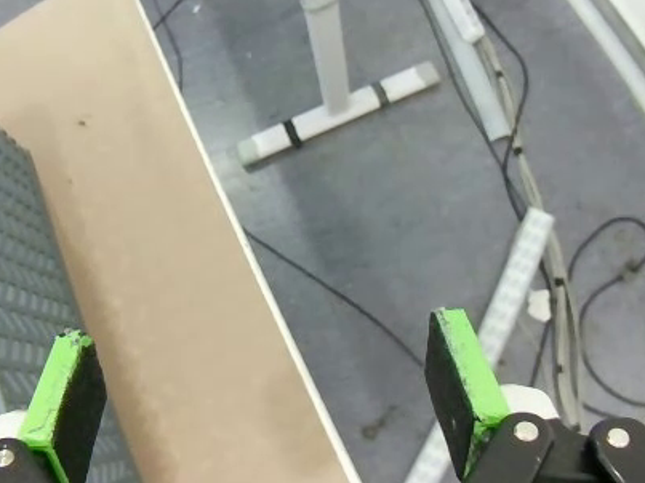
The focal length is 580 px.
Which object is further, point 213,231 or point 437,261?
point 437,261

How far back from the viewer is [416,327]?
122.9cm

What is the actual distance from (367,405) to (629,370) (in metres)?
0.594

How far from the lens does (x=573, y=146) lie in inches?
50.89

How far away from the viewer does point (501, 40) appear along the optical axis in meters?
1.378

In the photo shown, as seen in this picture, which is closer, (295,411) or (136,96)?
(295,411)

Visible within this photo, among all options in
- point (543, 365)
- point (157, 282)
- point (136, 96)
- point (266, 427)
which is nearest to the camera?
point (266, 427)

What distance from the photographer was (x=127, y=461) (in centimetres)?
31.6

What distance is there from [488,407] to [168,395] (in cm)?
26.9

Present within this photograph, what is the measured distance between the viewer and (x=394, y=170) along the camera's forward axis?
1.322 meters

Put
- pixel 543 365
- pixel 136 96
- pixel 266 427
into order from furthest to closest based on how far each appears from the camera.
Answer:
pixel 543 365 > pixel 136 96 > pixel 266 427

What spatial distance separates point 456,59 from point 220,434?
1255mm

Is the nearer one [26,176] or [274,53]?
[26,176]

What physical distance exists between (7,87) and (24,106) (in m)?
0.031

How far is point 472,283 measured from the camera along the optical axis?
48.80 inches

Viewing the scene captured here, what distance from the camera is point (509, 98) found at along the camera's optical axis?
1.337m

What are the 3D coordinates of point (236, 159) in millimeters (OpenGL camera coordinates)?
(-205, 196, -1364)

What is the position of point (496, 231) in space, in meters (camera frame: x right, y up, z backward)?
(0.391, 0.020, -1.262)

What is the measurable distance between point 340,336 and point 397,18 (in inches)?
32.23

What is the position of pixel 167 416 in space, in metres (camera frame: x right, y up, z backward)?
(-0.091, -0.106, -0.329)

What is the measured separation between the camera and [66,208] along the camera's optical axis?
0.373 meters

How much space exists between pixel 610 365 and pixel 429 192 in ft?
1.874

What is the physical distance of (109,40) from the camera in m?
0.405
